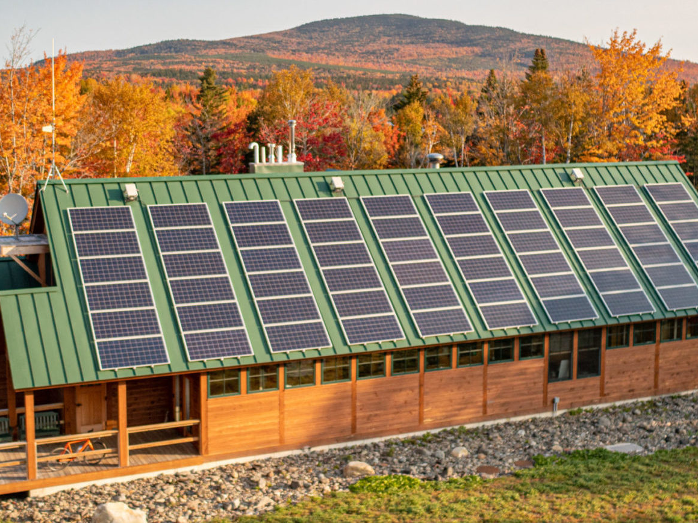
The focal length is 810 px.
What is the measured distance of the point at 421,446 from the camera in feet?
55.2

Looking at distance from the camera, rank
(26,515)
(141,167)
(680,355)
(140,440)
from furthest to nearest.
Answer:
(141,167)
(680,355)
(140,440)
(26,515)

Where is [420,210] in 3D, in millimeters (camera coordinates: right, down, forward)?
(1724, -1239, 19592)

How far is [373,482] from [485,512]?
2.46m

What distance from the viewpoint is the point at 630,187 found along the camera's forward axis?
22.0 metres

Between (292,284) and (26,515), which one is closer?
(26,515)

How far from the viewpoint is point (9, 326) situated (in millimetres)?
14738

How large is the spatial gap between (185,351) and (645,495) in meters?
8.58

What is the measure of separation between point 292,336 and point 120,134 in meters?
27.2

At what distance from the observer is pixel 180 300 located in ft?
52.8

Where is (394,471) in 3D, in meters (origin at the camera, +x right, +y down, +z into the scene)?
(0.89, 4.05, 15.61)

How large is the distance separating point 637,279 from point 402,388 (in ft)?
21.9

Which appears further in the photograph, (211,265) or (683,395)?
(683,395)

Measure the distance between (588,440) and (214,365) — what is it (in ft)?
26.8

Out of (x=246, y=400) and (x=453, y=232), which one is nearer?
(x=246, y=400)

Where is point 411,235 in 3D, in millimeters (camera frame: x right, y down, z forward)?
(1467, -619, 18910)

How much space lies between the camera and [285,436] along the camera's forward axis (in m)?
16.3

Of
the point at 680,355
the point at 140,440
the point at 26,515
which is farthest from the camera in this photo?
the point at 680,355

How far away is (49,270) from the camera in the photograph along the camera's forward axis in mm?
17692

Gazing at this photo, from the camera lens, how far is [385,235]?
18705 mm

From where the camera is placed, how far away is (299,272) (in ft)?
56.8

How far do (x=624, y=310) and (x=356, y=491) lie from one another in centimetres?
794

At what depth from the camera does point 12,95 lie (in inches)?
1120
